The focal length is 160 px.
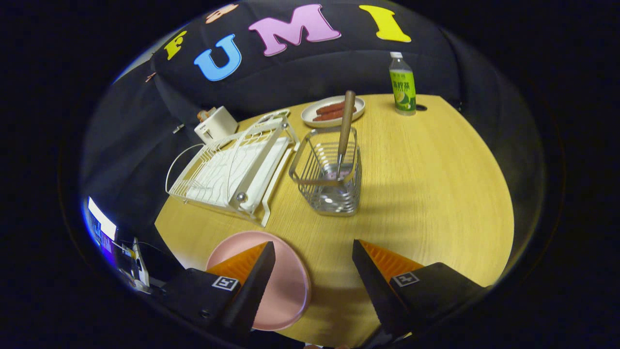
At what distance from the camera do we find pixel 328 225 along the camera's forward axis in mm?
224

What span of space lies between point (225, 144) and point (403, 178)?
673 millimetres

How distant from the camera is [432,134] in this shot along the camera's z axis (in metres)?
0.256

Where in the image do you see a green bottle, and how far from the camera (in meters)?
(402, 87), 0.268 meters

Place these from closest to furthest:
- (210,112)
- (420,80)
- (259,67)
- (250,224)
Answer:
(250,224) < (420,80) < (259,67) < (210,112)

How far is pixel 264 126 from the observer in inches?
13.93

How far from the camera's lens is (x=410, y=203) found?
0.632 ft

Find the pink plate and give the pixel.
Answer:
(286, 286)

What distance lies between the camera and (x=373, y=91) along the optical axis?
1.735ft

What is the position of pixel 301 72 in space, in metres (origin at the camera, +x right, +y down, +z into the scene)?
(-0.052, -0.520, 0.517)

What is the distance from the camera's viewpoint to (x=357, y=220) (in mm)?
211

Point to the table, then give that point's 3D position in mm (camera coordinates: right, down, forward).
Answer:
(436, 194), at (179, 23, 181)

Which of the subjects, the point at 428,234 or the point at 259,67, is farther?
the point at 259,67

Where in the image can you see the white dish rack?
(232, 169)

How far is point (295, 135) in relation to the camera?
37.7cm

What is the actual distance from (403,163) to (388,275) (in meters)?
0.224

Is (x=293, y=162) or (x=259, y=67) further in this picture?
(x=259, y=67)

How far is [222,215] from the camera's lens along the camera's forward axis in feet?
1.076

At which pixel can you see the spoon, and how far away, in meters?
(344, 131), 0.194 meters

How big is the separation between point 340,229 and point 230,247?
0.197m

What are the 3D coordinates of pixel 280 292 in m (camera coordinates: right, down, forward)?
(-0.048, 0.181, 0.168)

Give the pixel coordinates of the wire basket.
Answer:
[330,174]

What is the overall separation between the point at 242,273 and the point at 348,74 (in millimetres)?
720
